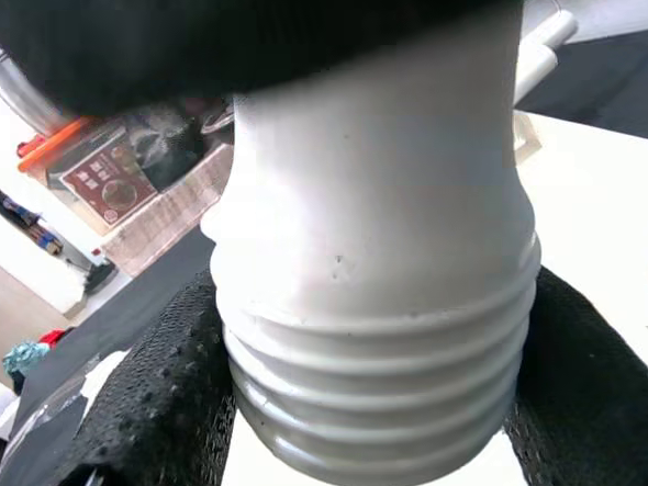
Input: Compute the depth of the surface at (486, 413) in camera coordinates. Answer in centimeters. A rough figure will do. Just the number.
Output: 7
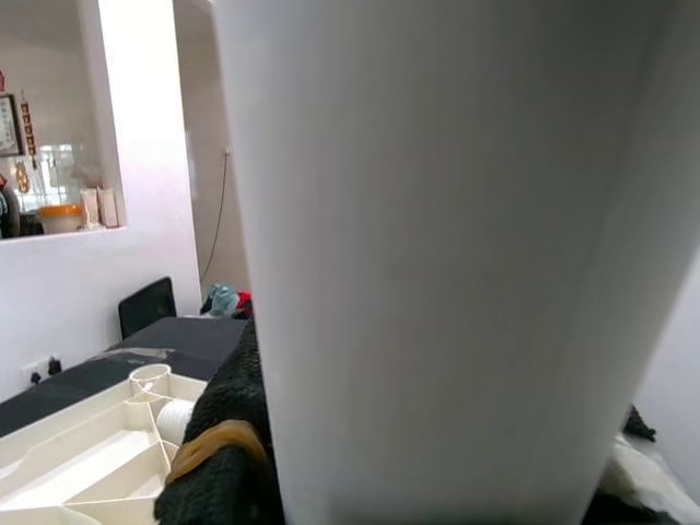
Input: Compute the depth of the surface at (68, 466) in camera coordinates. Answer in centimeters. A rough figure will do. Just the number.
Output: 42
